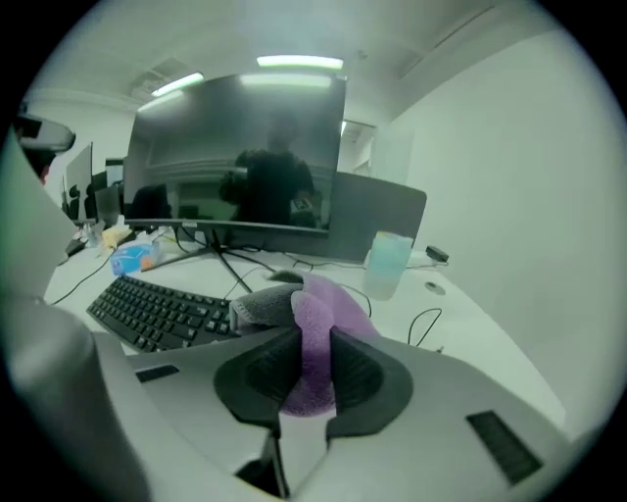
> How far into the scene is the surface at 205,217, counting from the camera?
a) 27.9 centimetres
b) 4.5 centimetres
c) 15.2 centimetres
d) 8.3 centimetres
a
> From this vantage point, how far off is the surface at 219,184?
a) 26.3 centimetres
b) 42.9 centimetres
a
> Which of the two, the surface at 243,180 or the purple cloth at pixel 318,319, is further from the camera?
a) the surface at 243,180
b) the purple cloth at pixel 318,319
a
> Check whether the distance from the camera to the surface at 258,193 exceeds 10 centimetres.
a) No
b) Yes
b
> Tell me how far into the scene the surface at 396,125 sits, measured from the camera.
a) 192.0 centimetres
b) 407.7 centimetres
a
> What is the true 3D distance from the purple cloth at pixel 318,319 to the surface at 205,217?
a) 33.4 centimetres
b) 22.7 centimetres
a
